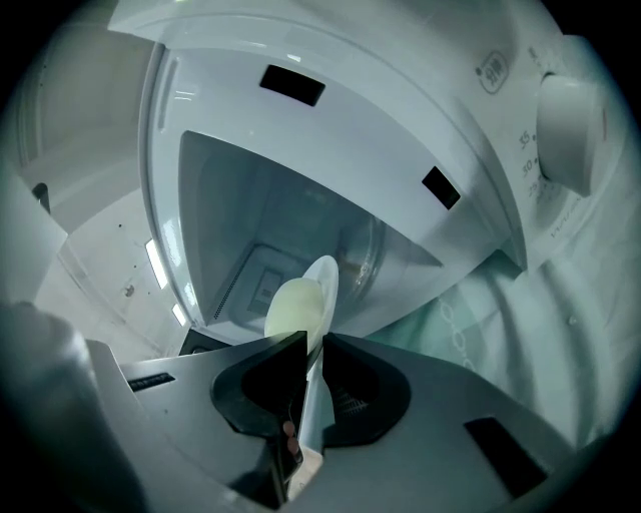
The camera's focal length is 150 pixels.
Q1. Is the surface at (372, 309) more distant from the camera than 27 centimetres? Reply YES or NO.
A1. NO

Q2. Give the range difference of the surface at (274, 194) relative to the surface at (430, 225). A rough figure will do.
A2. by 25 centimetres

Q3. Please report the distance between the lens and the surface at (431, 197). A rough figure will do.
A3. I'd say 6 centimetres.

Q4. Please identify which of the surface at (432, 289) and the surface at (431, 251) is nearest the camera.
A4. The surface at (431, 251), it seems.

Q5. The surface at (299, 199) — depth? A rough figure will do.
A5. That's 34 centimetres.

